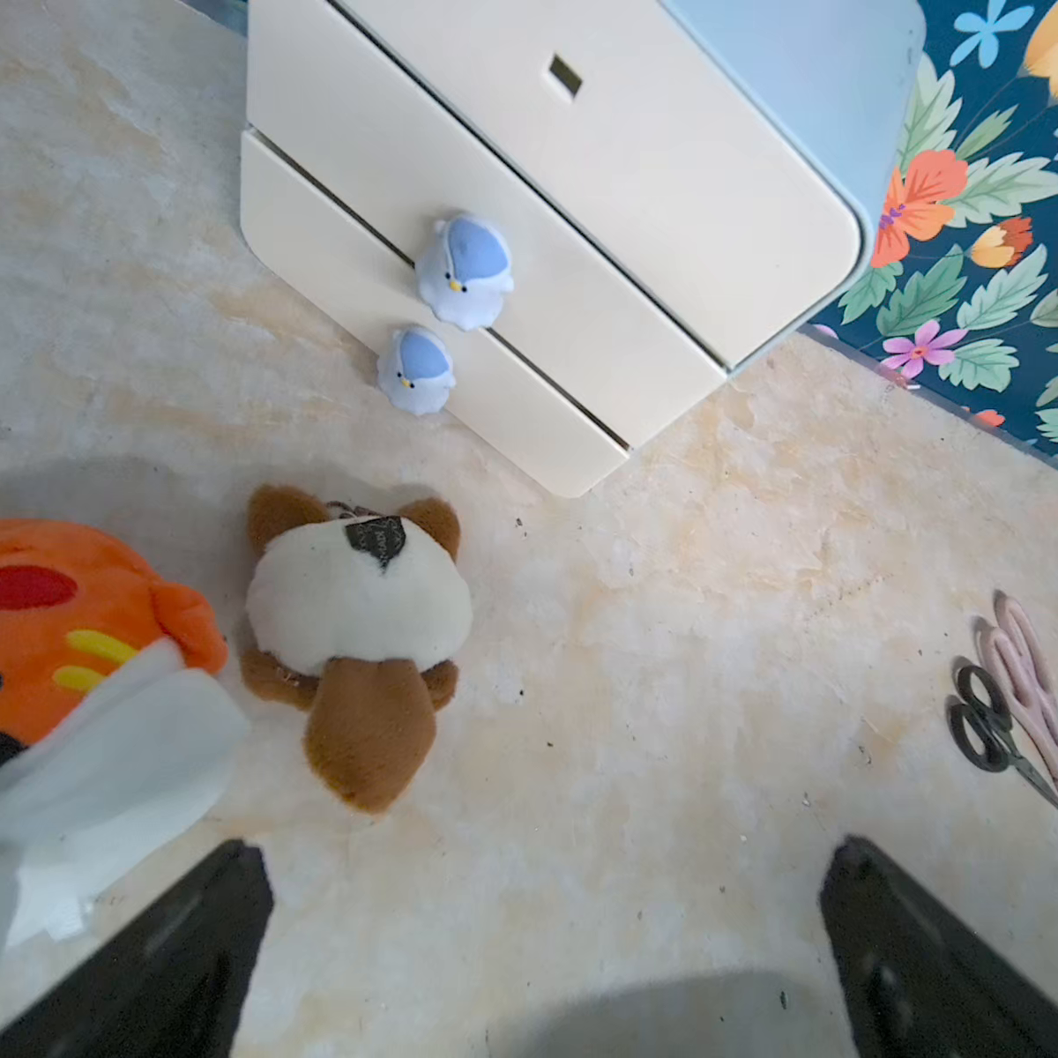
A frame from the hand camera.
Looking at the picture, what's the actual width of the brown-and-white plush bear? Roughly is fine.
Approximately 0.06 m
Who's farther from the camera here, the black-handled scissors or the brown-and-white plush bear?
The black-handled scissors
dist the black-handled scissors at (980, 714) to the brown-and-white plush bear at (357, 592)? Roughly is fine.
Approximately 0.40 m
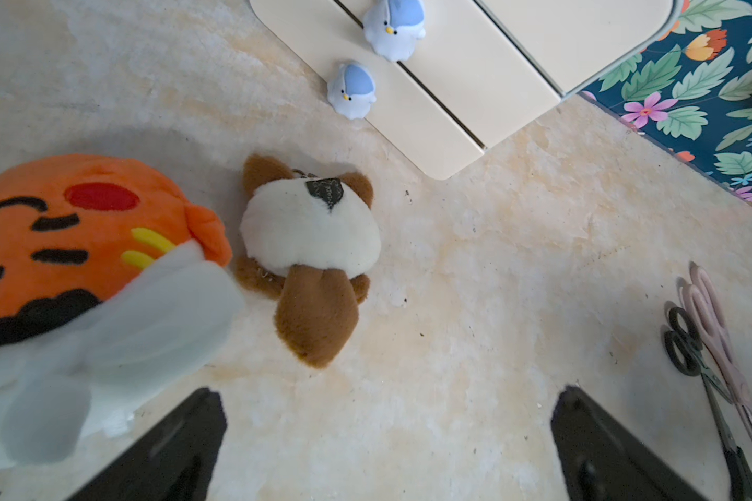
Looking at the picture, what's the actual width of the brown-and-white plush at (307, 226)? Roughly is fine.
Approximately 0.07 m
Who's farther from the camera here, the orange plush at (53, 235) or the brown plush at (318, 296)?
The brown plush
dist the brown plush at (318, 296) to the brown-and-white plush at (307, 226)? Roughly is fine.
Approximately 0.03 m
